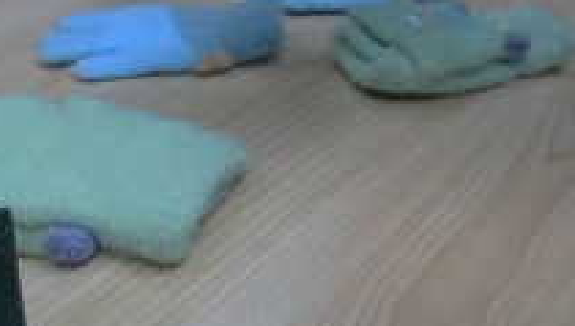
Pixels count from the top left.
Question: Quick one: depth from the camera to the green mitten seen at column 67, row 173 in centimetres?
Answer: 19.6

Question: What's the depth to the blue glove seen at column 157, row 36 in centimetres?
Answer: 31.6

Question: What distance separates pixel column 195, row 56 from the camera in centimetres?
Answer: 29.8

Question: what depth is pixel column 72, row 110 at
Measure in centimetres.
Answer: 22.5

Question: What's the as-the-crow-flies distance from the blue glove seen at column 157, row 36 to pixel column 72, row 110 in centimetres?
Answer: 10.3

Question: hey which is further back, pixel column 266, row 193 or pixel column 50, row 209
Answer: pixel column 266, row 193

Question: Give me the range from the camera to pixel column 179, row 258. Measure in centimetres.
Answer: 18.1

